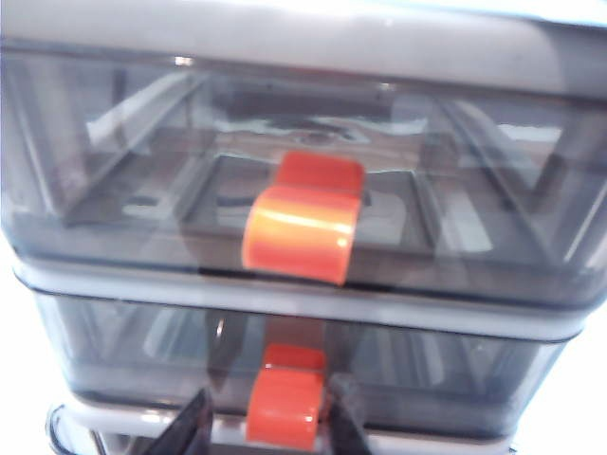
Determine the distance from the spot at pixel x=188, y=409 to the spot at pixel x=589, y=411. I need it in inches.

about 7.8 in

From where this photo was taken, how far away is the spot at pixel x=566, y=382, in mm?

about 214 mm

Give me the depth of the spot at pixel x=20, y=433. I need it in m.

about 0.170 m

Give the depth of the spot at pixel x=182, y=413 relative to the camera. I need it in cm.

about 8.4 cm

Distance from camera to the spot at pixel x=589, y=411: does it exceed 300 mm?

no

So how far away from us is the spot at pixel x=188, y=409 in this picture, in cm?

about 8.5 cm

